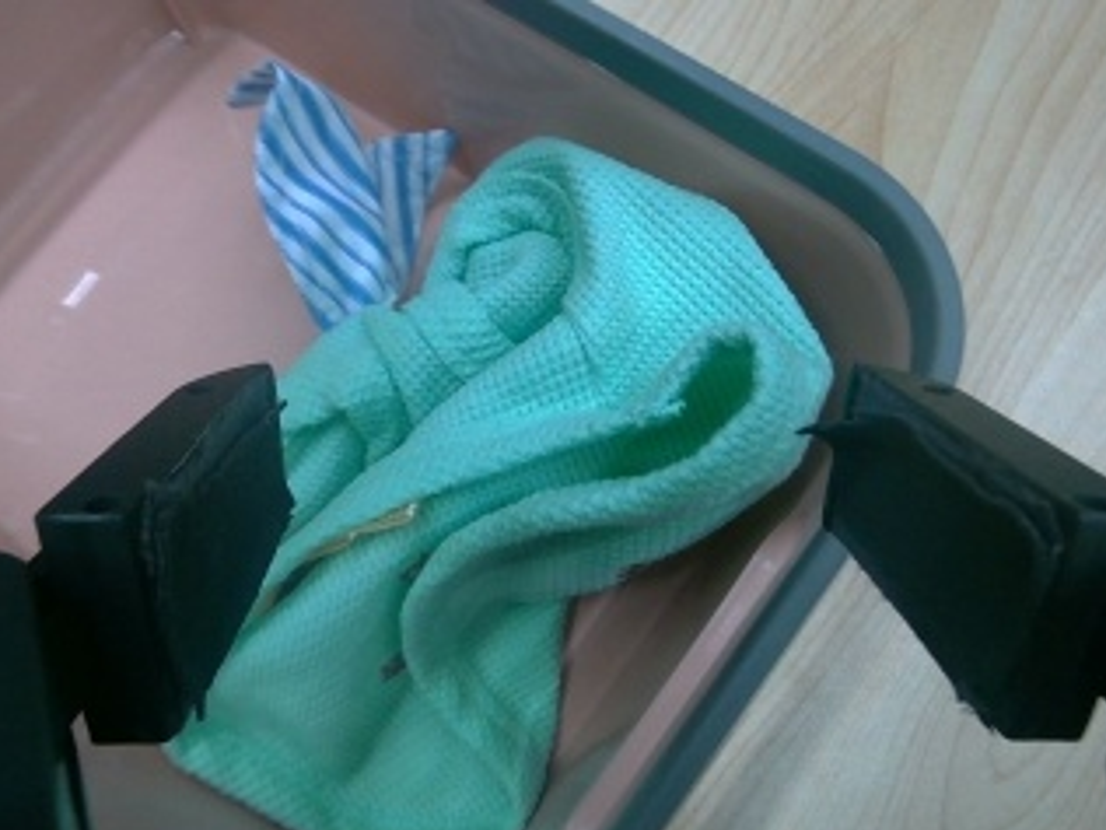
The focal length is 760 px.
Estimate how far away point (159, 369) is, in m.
0.237
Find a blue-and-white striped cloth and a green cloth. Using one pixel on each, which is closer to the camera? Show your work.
Blue-and-white striped cloth: at (348, 187), depth ≈ 22.5 cm
Green cloth: at (544, 422), depth ≈ 16.6 cm
Compare the depths: 16.6 < 22.5
Closer: green cloth
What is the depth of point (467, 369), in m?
0.186
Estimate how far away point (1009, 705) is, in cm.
7.4
